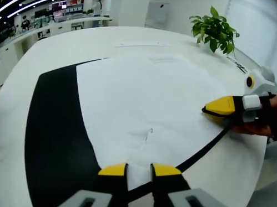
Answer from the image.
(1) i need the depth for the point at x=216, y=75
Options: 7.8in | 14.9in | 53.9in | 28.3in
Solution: 14.9in
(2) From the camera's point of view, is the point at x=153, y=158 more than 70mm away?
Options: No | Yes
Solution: Yes
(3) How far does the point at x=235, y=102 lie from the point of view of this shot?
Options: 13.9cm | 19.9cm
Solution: 13.9cm
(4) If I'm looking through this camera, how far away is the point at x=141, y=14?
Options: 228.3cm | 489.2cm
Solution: 228.3cm
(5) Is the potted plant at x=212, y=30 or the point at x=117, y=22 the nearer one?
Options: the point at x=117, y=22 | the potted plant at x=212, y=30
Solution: the potted plant at x=212, y=30
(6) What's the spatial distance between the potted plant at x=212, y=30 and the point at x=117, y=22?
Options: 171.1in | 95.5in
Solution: 95.5in
